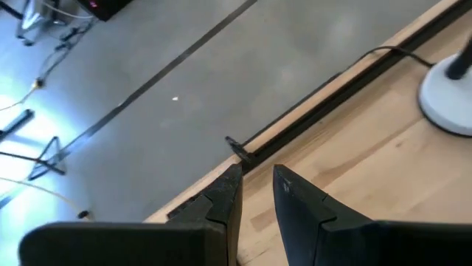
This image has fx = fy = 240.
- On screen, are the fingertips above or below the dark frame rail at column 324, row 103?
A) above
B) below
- B) below
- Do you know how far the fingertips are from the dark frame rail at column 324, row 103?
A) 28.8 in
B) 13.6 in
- B) 13.6 in
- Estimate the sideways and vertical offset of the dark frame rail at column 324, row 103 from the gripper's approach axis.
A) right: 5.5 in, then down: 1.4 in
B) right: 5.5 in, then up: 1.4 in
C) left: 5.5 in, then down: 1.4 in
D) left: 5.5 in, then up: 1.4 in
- A) right: 5.5 in, then down: 1.4 in
